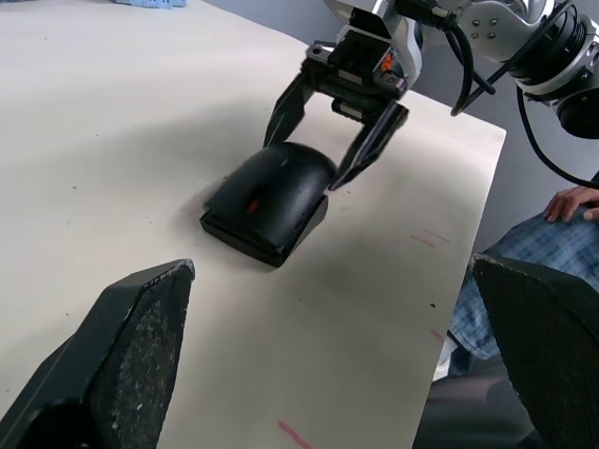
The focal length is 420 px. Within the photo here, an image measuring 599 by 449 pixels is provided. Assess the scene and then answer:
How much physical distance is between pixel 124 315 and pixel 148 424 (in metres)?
0.02

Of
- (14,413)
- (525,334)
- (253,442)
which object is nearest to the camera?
(14,413)

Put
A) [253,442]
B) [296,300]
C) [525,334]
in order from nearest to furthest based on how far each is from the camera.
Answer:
[525,334]
[253,442]
[296,300]

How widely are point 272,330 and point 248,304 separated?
0.067 ft

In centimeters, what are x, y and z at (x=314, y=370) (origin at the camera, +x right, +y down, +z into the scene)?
(0.7, 6.8, 19.1)

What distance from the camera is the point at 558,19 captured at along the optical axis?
0.965 feet

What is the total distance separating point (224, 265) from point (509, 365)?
6.76 inches

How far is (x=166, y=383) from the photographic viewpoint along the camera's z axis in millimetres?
82

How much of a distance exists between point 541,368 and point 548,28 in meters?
0.31

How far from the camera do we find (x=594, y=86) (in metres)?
0.32

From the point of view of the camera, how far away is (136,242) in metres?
0.23

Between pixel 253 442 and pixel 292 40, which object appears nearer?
pixel 253 442

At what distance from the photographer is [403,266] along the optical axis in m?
0.28

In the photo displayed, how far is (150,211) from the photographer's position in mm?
256

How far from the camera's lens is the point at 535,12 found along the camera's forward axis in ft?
0.95

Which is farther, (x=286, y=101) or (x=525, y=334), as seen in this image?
(x=286, y=101)

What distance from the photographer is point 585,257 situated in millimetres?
874

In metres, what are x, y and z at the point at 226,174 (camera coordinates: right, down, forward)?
(-0.056, -0.038, 0.317)

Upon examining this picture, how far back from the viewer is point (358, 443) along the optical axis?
6.63 inches

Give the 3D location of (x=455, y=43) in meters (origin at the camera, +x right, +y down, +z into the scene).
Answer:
(0.094, -0.109, 0.247)

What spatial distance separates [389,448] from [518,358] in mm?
109

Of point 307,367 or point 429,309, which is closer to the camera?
point 307,367

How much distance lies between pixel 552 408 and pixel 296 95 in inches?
10.38
